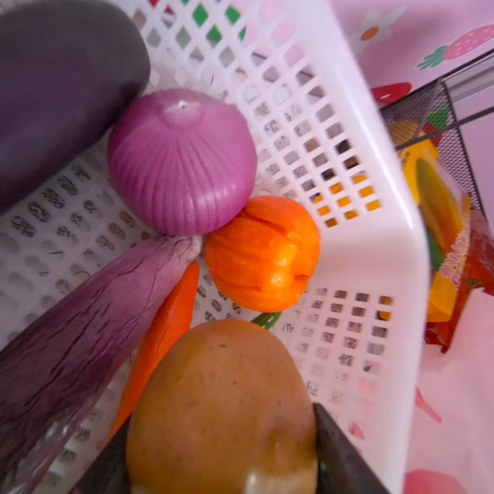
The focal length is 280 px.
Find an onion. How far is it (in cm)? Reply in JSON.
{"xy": [185, 161], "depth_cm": 11.3}
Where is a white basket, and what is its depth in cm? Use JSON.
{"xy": [381, 257], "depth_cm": 17.1}
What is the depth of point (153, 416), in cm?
6.8
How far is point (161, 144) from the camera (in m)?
0.11
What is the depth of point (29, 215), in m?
0.13
